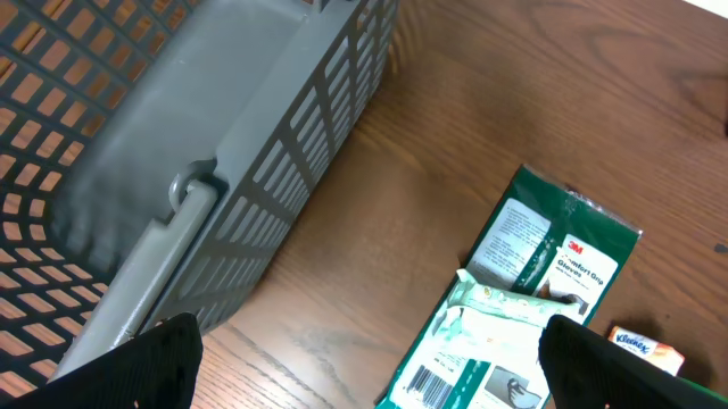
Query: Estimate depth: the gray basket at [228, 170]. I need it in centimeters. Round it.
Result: 14 centimeters
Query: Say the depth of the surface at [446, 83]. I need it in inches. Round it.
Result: 17 inches
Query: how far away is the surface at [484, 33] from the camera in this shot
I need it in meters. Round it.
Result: 0.45 meters
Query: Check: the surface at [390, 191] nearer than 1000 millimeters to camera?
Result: Yep
